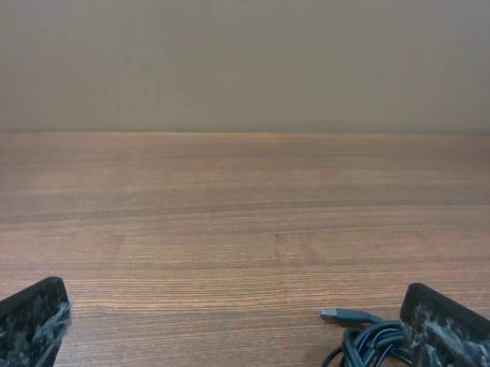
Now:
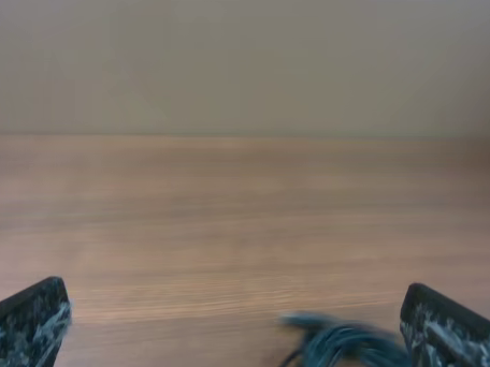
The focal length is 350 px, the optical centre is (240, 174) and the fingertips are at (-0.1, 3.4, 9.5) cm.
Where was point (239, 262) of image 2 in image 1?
[276, 257]
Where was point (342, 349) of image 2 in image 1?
[388, 349]
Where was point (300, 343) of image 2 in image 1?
[342, 342]
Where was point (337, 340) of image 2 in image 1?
[381, 340]
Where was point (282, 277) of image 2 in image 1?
[320, 274]
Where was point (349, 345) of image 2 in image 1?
[394, 345]
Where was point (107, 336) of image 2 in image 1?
[148, 327]
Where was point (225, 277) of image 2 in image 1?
[262, 272]
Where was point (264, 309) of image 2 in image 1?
[303, 306]
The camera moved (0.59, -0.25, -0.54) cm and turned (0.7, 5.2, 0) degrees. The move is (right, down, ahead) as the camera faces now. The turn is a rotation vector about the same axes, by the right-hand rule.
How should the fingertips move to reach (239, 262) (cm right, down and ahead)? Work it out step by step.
Match in image 1: (276, 257)
Lens distortion: small
With the camera's turn undone = (276, 257) rotated by (-0.7, -5.2, 0) degrees = (244, 261)
Shift in x = 244 - 239 = 5 px, too small to triangulate
Depth ~ 35.7 cm
Right of the camera = (x - centre x) * depth / focal length = (239 - 240) * 35.7 / 350 = -0.1 cm
Down from the camera = (y - centre y) * depth / focal length = (262 - 174) * 35.7 / 350 = 9.0 cm
From the fingertips = (right, down, depth) - fingertips = (-0.1, 9.0, 35.7) - (-0.1, 3.4, 9.5) = (0.0, 5.6, 26.2) cm
Between the fingers? no
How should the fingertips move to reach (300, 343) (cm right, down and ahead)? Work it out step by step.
Match in image 1: (342, 342)
Lens distortion: small
With the camera's turn undone = (342, 342) rotated by (-0.7, -5.2, 0) degrees = (309, 344)
Shift in x = 309 - 300 = 9 px, too small to triangulate
Depth ~ 28.1 cm
Right of the camera ~ 4.9 cm
Down from the camera ~ 13.7 cm
From the fingertips = (right, down, depth) - fingertips = (4.9, 13.7, 28.1) - (-0.1, 3.4, 9.5) = (5.0, 10.3, 18.6) cm
Between the fingers? no
